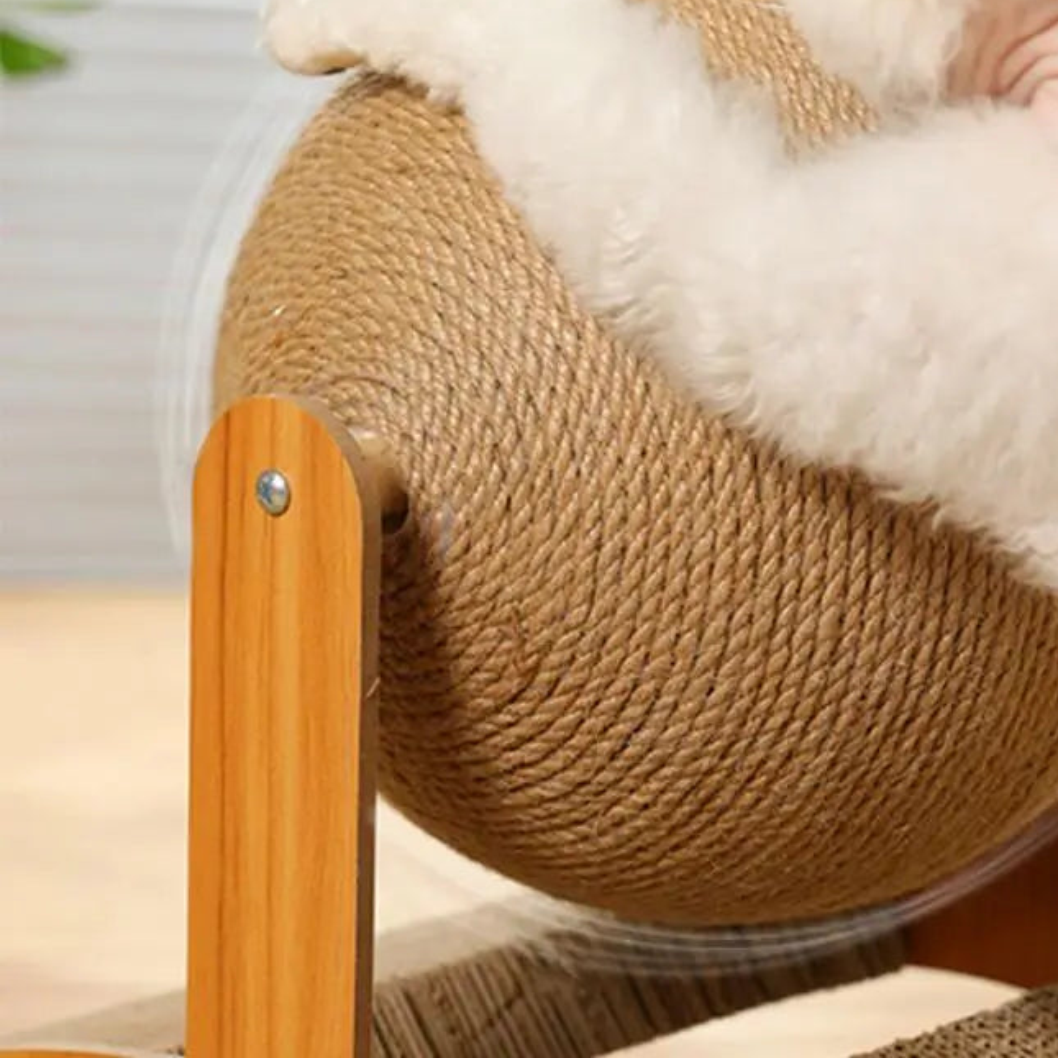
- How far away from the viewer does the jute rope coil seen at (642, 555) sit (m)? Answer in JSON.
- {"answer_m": 0.584}
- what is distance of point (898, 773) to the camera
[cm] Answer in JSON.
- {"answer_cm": 61.4}
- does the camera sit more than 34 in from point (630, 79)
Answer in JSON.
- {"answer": false}
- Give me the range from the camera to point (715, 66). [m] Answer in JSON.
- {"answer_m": 0.602}
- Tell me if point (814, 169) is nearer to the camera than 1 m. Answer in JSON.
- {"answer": true}
